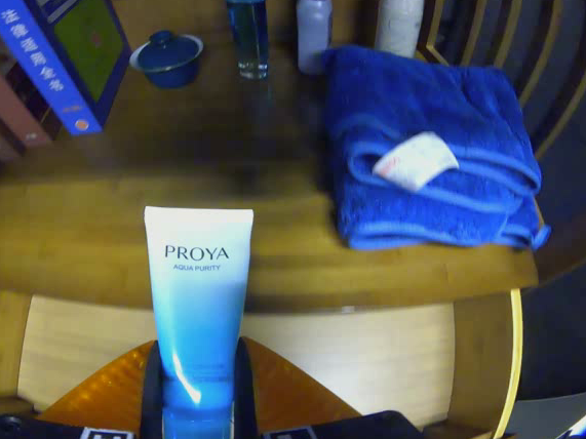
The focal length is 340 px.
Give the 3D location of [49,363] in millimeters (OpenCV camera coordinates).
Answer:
(-246, 186, 259)

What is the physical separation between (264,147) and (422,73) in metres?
0.157

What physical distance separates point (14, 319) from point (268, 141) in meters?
0.345

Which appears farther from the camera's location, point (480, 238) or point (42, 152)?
point (42, 152)

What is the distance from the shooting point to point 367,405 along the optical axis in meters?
0.279

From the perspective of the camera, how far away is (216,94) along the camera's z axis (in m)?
0.318

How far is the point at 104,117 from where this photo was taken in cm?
28.9

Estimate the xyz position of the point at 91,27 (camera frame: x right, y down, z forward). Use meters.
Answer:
(-0.185, -0.227, 0.239)

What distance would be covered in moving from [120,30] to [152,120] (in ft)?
0.531

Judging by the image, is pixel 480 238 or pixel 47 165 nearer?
pixel 480 238

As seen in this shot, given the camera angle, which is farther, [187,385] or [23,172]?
[23,172]

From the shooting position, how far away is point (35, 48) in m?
0.174

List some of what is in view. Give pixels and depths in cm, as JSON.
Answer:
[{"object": "countertop", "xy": [71, 220], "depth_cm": 23.7}, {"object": "upright tube", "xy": [197, 310], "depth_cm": 13.1}]

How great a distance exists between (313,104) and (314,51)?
0.213 ft

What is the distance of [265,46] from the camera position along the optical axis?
299mm

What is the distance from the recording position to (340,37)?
0.369 meters

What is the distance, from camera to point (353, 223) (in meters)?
0.211

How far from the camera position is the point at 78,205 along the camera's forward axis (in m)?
0.244
